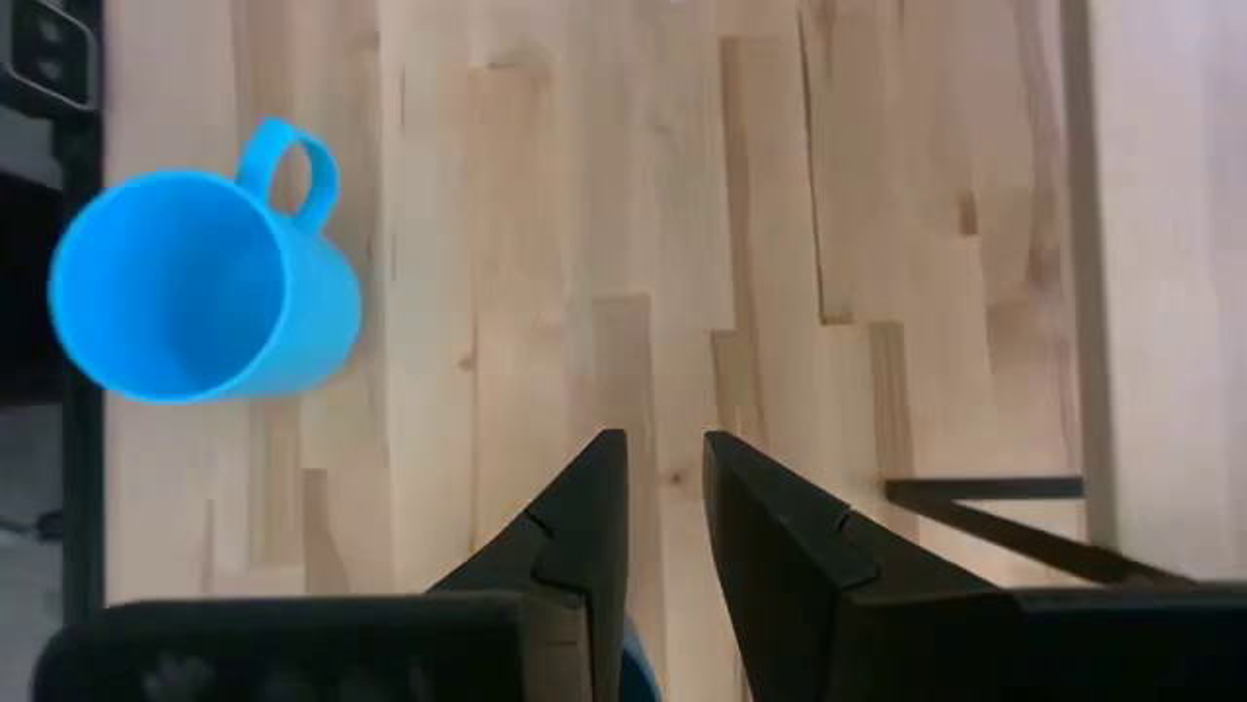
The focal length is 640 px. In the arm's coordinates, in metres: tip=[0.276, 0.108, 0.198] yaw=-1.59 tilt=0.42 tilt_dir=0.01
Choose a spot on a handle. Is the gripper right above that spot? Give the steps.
Handle: pixel (275, 137)
Spot straight below the gripper: (648, 413)
Offset right in the image ≈ -0.149 m
Offset up in the image ≈ 0.110 m
Image right, in the arm's axes = (cos(yaw), sin(yaw)) = (cos(-1.59), sin(-1.59)) = (-0.019, -1.000)
Image up, in the arm's axes = (-sin(yaw), cos(yaw)) = (1.000, -0.019)
Move = offset right · image right + offset up · image up = -0.149 · (-0.019, -1.000) + 0.110 · (1.000, -0.019) = (0.113, 0.147) m
Goal = tip + move = (0.276, 0.108) + (0.113, 0.147) = (0.389, 0.255) m
Length of the move = √(0.113² + 0.147²) = 0.185 m
Lined up (within 0.02 m)? 0.185 ≥ 0.02, so no
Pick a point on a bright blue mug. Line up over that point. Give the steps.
Bright blue mug: pixel (205, 285)
Spot straight below the gripper: (648, 413)
Offset right in the image ≈ -0.209 m
Offset up in the image ≈ 0.060 m
Image right, in the arm's axes = (cos(yaw), sin(yaw)) = (cos(-1.59), sin(-1.59)) = (-0.019, -1.000)
Image up, in the arm's axes = (-sin(yaw), cos(yaw)) = (1.000, -0.019)
Move = offset right · image right + offset up · image up = -0.209 · (-0.019, -1.000) + 0.060 · (1.000, -0.019) = (0.064, 0.208) m
Goal = tip + move = (0.276, 0.108) + (0.064, 0.208) = (0.340, 0.316) m
Length of the move = √(0.064² + 0.208²) = 0.218 m
Lined up before the move (within 0.02 m)? 0.218 ≥ 0.02, so no
